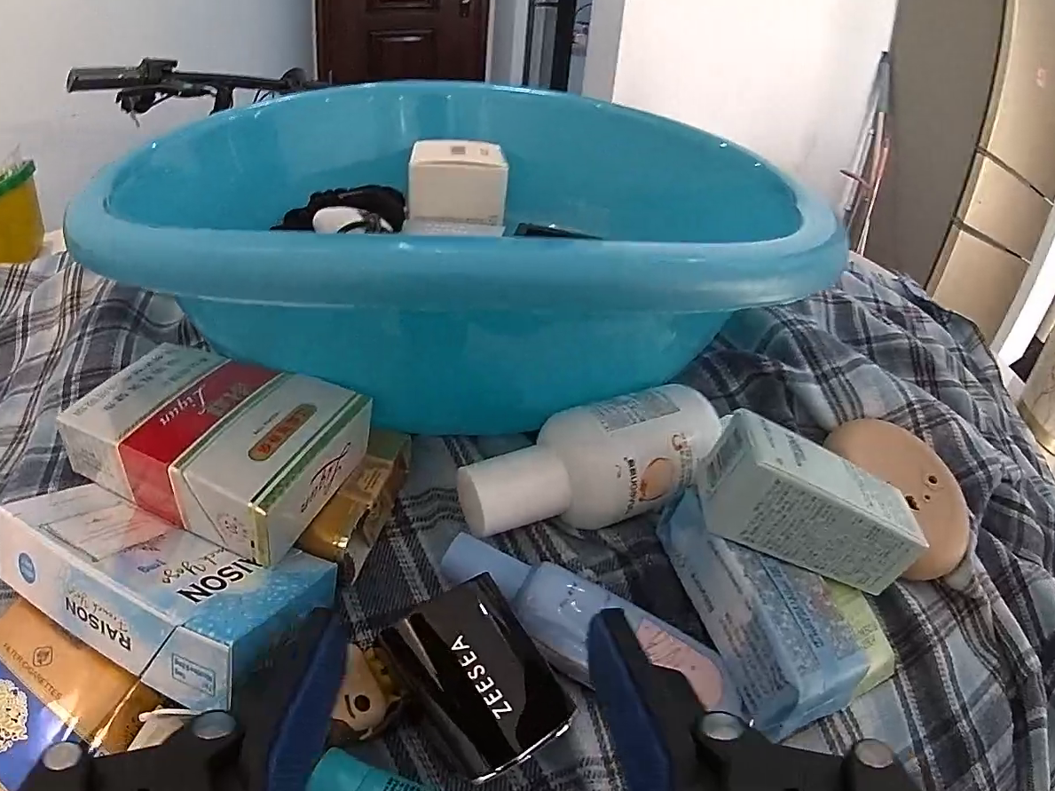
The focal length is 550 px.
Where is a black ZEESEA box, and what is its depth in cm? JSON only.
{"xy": [479, 678], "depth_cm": 11.0}
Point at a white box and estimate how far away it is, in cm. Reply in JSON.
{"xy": [457, 185], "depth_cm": 28.7}
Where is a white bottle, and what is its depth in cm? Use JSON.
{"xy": [593, 456], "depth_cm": 15.7}
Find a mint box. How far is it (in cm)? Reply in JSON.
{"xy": [810, 505], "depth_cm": 12.8}
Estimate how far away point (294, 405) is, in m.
0.148
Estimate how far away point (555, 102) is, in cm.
30.7
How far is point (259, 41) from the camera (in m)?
1.768
